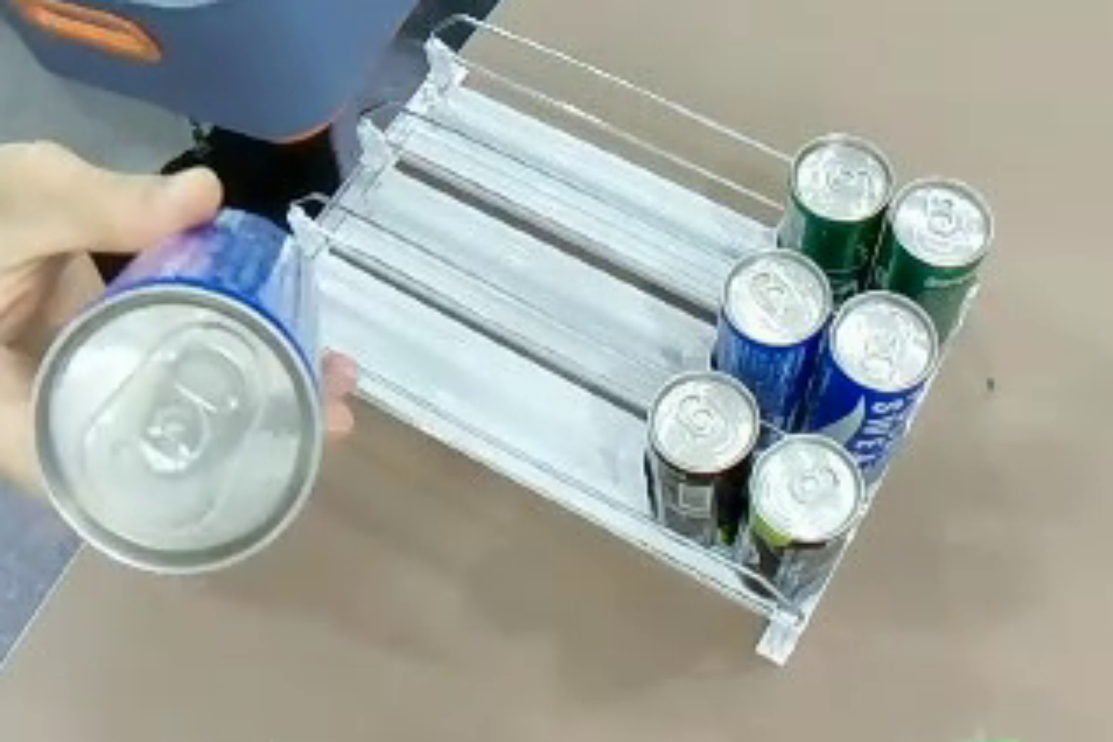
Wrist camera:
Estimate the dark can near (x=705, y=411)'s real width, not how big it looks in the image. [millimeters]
46 millimeters.
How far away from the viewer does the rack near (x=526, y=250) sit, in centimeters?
75.5 centimeters.
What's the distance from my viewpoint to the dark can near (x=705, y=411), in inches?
22.9 inches.
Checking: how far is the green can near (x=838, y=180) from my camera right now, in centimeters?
61.2 centimeters.
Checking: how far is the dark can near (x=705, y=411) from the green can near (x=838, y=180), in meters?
0.136 meters.
